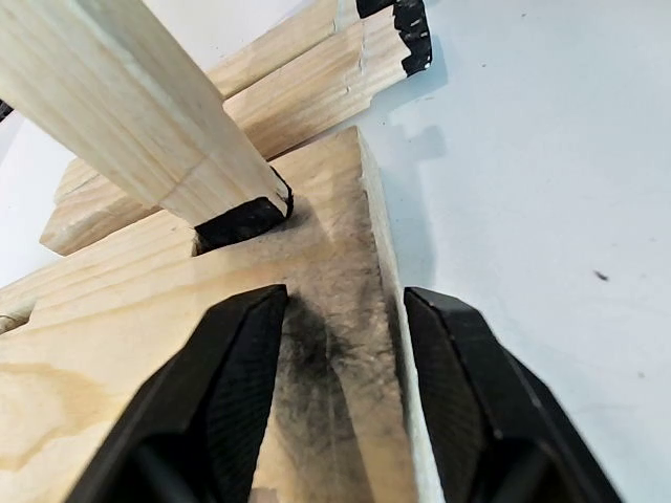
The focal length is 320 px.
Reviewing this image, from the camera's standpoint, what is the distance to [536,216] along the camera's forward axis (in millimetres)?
121

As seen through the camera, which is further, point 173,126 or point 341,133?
point 341,133

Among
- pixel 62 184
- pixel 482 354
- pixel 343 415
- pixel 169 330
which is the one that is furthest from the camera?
pixel 62 184

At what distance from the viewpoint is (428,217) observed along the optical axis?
0.450ft

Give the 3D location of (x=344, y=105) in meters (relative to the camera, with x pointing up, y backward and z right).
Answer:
(0.088, -0.166, 0.001)

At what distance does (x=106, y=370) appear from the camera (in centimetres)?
11.8

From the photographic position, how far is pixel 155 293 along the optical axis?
0.406 feet

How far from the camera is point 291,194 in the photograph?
11.9 cm

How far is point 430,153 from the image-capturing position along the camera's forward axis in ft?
0.495

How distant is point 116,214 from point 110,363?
99 millimetres

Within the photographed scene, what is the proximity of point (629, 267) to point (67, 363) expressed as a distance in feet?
0.693

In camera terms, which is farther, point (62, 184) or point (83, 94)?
point (62, 184)

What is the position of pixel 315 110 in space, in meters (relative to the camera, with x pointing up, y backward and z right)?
(0.085, -0.166, -0.014)

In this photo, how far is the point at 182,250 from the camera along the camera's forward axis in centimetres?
12.8

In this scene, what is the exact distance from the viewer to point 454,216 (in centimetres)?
13.3

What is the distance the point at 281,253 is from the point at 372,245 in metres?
0.033

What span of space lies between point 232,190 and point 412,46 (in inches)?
4.64

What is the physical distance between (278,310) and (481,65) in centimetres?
16.3

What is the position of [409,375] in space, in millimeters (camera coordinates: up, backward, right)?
(-30, -94, 20)

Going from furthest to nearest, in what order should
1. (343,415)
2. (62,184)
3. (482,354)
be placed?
(62,184) → (343,415) → (482,354)

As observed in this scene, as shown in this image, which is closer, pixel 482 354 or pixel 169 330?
pixel 482 354

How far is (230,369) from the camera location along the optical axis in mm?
63

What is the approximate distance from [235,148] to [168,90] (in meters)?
0.024
